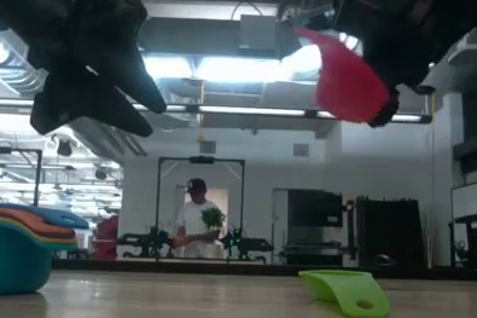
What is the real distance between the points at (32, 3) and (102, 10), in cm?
5.4
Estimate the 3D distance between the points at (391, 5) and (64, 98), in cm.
30.5
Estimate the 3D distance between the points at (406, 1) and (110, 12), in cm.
26.7
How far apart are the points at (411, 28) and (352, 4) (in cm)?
7.4
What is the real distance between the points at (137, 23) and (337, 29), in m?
0.205
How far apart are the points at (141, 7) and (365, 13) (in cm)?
21.3
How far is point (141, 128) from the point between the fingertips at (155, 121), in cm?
1.4
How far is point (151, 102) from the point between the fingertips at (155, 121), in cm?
2.1
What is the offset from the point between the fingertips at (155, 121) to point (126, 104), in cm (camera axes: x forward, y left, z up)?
1.3, 2.7, 1.7
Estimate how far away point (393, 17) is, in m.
0.363
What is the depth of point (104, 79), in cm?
33.8
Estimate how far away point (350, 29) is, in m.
0.408
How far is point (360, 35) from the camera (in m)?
0.409
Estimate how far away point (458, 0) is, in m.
0.286
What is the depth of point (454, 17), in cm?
29.6
